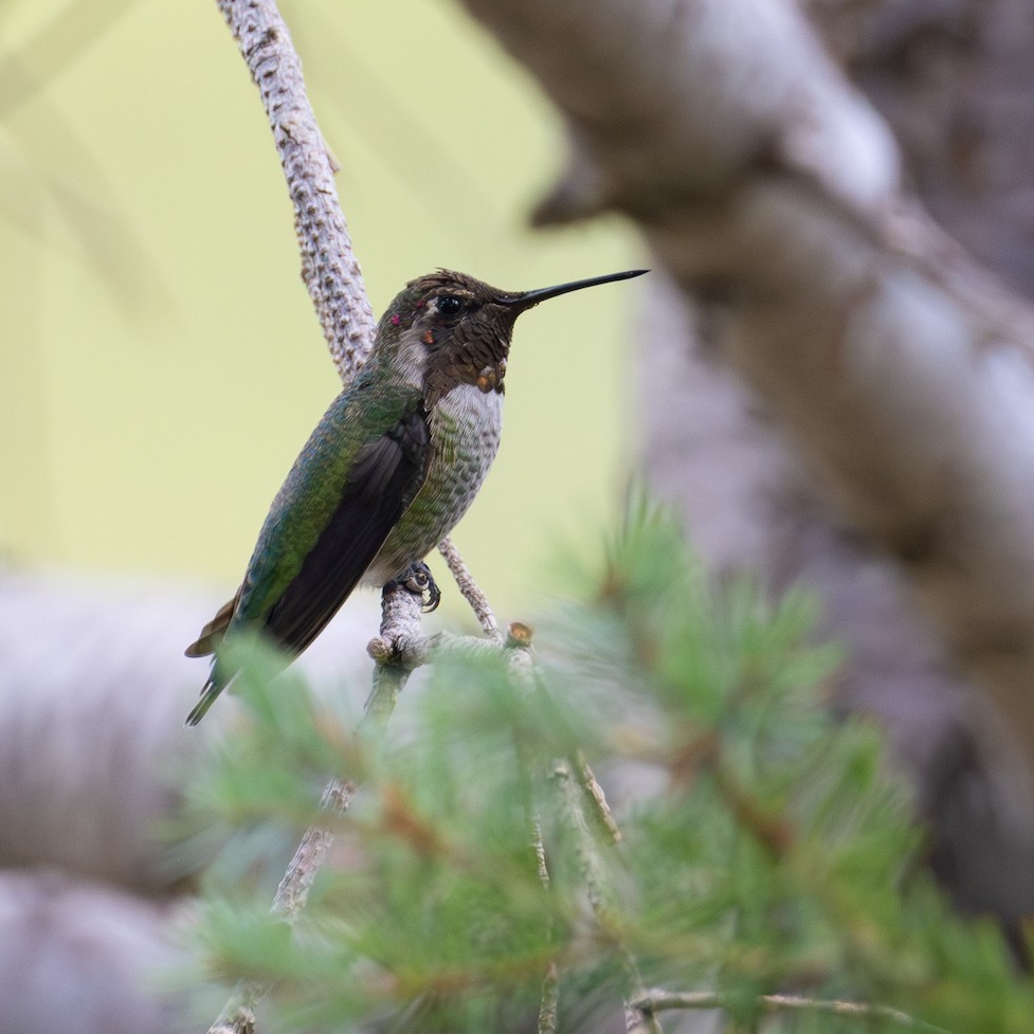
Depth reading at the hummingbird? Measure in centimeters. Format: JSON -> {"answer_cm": 27}
